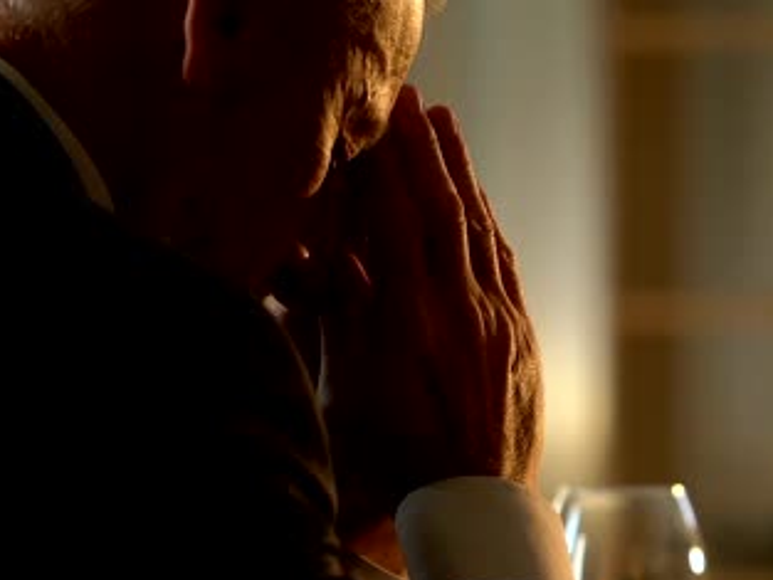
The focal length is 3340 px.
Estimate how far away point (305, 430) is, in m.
1.264
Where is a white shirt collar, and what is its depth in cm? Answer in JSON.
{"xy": [43, 112], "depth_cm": 132.6}
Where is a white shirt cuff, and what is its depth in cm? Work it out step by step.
Pixel: (482, 541)
Edge pixels: (398, 524), (569, 559)
Size in pixels = √((569 − 398)² + (559 − 524)²) = 175 px
Actual size ≈ 7.6 cm
Distance = focal length × actual size ÷ size in pixels = 3340 × 7.6 ÷ 175 = 145.1 cm
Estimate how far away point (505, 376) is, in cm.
153.4
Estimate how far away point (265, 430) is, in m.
1.249
